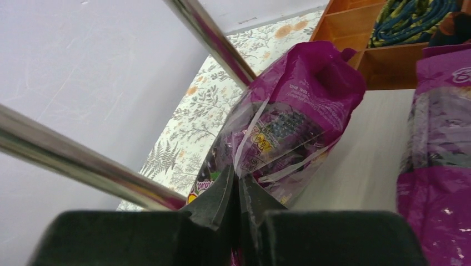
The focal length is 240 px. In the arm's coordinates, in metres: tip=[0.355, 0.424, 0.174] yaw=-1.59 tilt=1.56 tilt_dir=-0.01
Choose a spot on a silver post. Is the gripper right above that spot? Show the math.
Silver post: pixel (221, 48)
Spot straight below the gripper: (236, 165)
Gap right in the image ≈ -0.015 m
Gap up in the image ≈ 0.137 m
Image right, in the arm's axes = (cos(yaw), sin(yaw)) = (cos(-1.59), sin(-1.59)) = (-0.019, -1.000)
Image up, in the arm's axes = (-sin(yaw), cos(yaw)) = (1.000, -0.019)
Move = gap right × image right + gap up × image up = -0.015 × (-0.019, -1.000) + 0.137 × (1.000, -0.019) = (0.137, 0.012) m
Goal = tip + move = (0.355, 0.424) + (0.137, 0.012) = (0.492, 0.436) m
Length of the move = √(0.137² + 0.012²) = 0.138 m
Lined up (within 0.02 m)? 0.138 ≥ 0.02, so no
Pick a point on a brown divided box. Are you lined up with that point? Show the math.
Brown divided box: pixel (385, 64)
Spot straight below the gripper: (236, 165)
Gap right in the image ≈ 0.120 m
Gap up in the image ≈ 0.163 m
Image right, in the arm's axes = (cos(yaw), sin(yaw)) = (cos(-1.59), sin(-1.59)) = (-0.019, -1.000)
Image up, in the arm's axes = (-sin(yaw), cos(yaw)) = (1.000, -0.019)
Move = gap right × image right + gap up × image up = 0.120 × (-0.019, -1.000) + 0.163 × (1.000, -0.019) = (0.161, -0.123) m
Goal = tip + move = (0.355, 0.424) + (0.161, -0.123) = (0.516, 0.301) m
Length of the move = √(0.161² + (-0.123)²) = 0.203 m
Lined up (within 0.02 m)? 0.203 ≥ 0.02, so no
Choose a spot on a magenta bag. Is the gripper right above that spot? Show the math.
Magenta bag: pixel (434, 180)
Spot straight below the gripper: (236, 165)
Gap right in the image ≈ 0.092 m
Gap up in the image ≈ -0.022 m
Image right, in the arm's axes = (cos(yaw), sin(yaw)) = (cos(-1.59), sin(-1.59)) = (-0.019, -1.000)
Image up, in the arm's axes = (-sin(yaw), cos(yaw)) = (1.000, -0.019)
Move = gap right × image right + gap up × image up = 0.092 × (-0.019, -1.000) + (-0.022) × (1.000, -0.019) = (-0.024, -0.092) m
Goal = tip + move = (0.355, 0.424) + (-0.024, -0.092) = (0.331, 0.332) m
Length of the move = √((-0.024)² + (-0.092)²) = 0.095 m
Lined up (within 0.02 m)? 0.095 ≥ 0.02, so no
